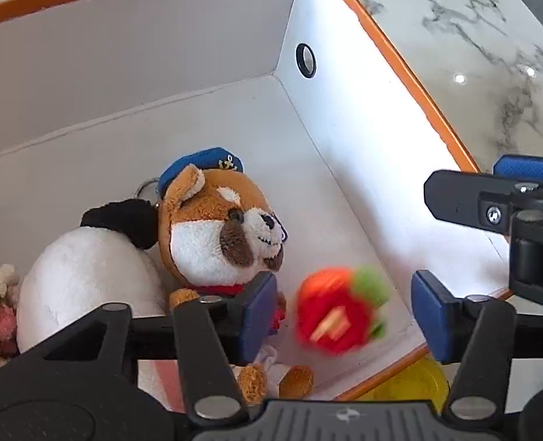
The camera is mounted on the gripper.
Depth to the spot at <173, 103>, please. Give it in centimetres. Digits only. 29.2
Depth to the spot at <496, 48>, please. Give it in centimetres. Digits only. 38.6
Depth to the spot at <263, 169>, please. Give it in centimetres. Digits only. 28.5
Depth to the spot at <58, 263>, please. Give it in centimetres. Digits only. 17.4
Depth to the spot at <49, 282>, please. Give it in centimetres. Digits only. 17.0
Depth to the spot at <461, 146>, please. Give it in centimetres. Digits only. 16.9
